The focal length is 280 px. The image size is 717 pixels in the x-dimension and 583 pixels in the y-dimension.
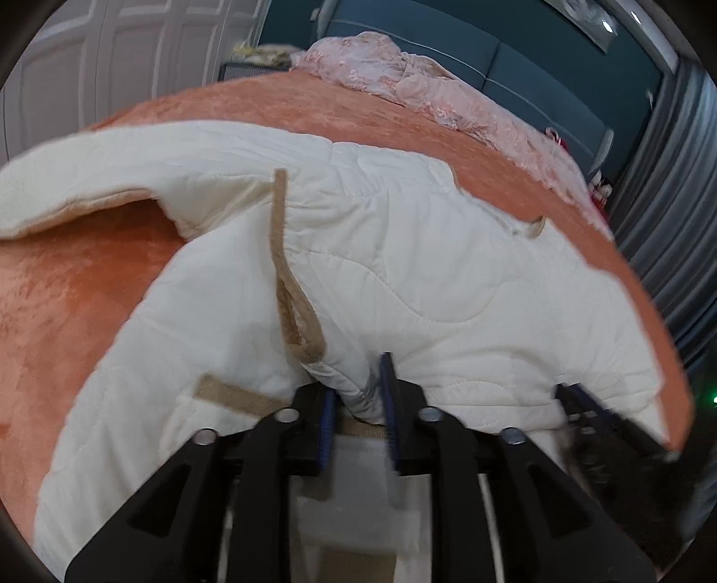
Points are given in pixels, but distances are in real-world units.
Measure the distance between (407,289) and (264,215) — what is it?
85 mm

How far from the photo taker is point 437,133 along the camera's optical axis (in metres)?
0.674

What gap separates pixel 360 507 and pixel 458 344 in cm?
9.0

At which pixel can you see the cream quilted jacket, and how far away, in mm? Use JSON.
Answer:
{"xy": [403, 278], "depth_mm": 140}

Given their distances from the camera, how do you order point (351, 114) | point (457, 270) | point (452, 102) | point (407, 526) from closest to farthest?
point (407, 526) → point (457, 270) → point (351, 114) → point (452, 102)

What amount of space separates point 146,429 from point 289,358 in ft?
0.206

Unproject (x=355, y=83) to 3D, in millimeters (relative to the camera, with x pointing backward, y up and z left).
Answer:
(-819, 782, 13)

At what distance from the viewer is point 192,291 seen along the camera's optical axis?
0.330 ft

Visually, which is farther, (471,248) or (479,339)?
(471,248)

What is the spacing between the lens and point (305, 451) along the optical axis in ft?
0.208

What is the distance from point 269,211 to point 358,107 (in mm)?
603

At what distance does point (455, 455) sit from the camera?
5.7 cm

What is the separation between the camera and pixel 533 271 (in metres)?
0.212

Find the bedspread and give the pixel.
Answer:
[67, 292]

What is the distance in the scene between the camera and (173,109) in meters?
0.277

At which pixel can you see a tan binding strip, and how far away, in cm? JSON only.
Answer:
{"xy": [278, 224], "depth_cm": 12.9}

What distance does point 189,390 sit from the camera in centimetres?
8.0

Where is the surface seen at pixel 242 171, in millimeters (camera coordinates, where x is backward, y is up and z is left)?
(-143, 72, 69)

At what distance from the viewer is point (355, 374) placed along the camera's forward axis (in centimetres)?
9.8
